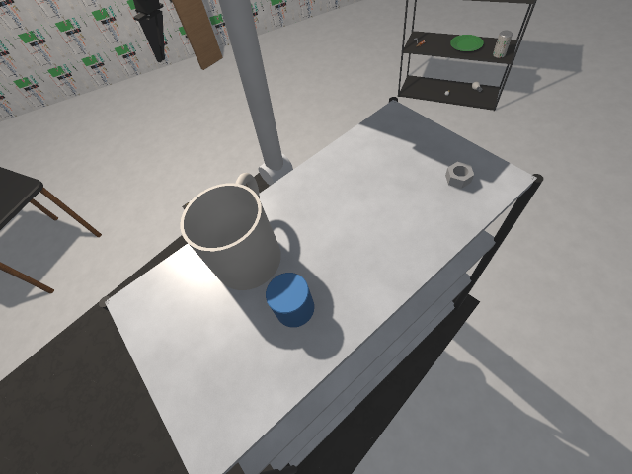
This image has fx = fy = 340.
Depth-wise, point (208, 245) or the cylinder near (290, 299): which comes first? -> cylinder near (290, 299)
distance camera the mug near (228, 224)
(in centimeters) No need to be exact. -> 37
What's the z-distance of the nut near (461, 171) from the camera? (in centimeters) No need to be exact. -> 39
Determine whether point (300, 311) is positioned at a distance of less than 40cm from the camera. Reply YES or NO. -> YES
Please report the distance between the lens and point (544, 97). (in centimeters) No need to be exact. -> 215
